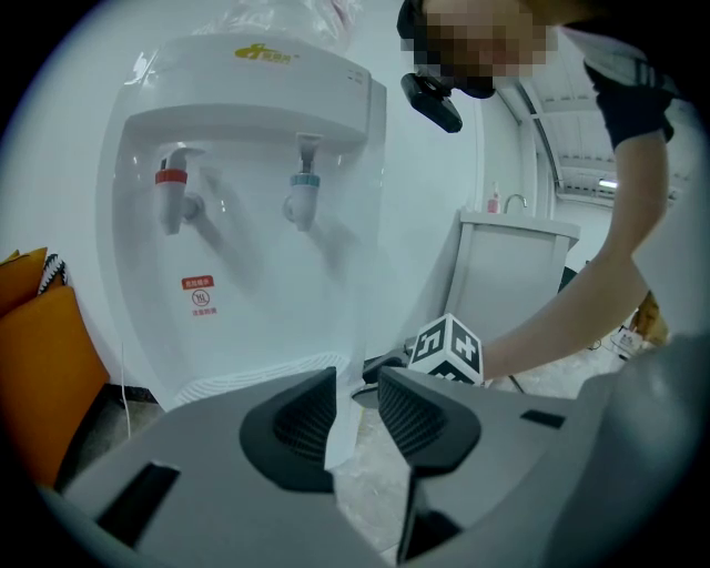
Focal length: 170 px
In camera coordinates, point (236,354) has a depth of 17.2cm.
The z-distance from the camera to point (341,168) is 16.8cm.
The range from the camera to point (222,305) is 15.3cm.
